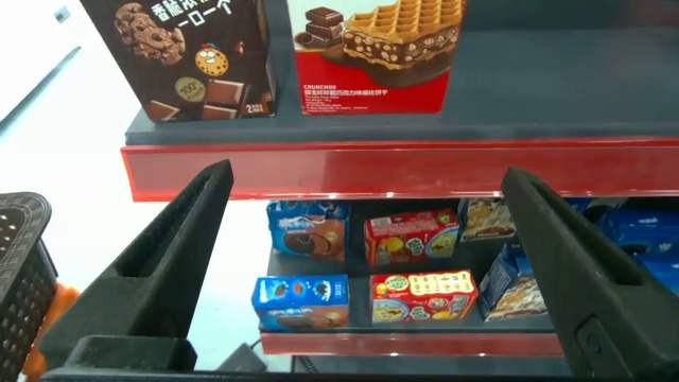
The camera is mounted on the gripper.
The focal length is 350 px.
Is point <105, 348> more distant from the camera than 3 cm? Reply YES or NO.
YES.
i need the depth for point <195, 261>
Around 9.7 cm.
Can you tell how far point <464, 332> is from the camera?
Around 53.0 cm.
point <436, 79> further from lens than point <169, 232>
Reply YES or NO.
YES.
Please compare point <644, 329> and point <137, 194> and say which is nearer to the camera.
Point <644, 329>.
